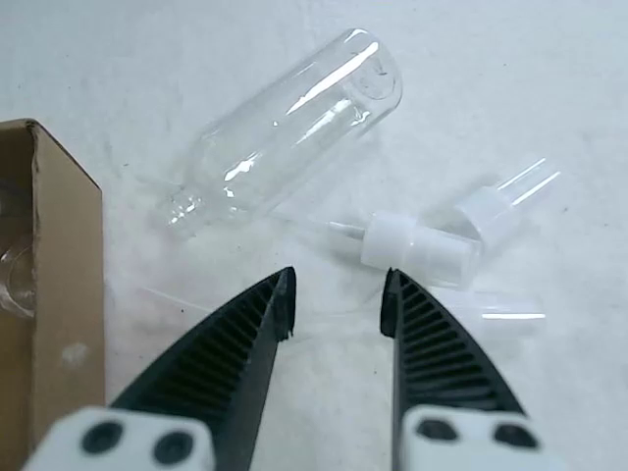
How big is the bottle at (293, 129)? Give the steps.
Physical size: about 14.1 cm
Edge pixels: (162, 222), (392, 60)
Size in pixels = sqrt((392 - 162)^2 + (222 - 60)^2) = 281 px
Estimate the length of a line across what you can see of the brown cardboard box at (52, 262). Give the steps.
Physical size: about 9.8 cm
Edge pixels: (52, 137), (52, 422)
Size in pixels = 422 - 137 = 285 px
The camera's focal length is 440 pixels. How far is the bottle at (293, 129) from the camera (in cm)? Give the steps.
Depth = focal length * physical size / size in pixels = 440 * 14.1 / 281 = 22.1 cm
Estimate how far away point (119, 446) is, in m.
0.07
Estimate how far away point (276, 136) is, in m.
0.22
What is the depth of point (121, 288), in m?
0.19
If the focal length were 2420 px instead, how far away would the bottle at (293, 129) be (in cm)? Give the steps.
Depth = focal length * physical size / size in pixels = 2420 * 14.1 / 281 = 121.4 cm
